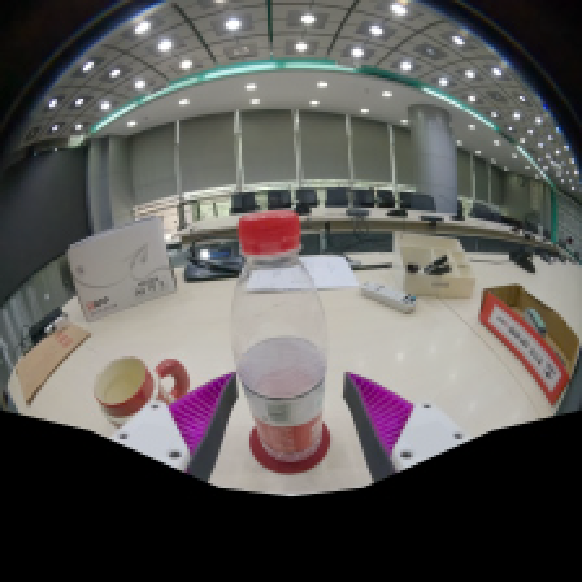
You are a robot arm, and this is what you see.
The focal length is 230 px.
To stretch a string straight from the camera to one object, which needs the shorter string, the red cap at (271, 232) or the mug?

the red cap

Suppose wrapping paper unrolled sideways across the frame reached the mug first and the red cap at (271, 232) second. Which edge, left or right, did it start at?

left

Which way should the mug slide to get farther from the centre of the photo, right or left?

left

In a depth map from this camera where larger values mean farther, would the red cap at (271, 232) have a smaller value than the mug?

yes

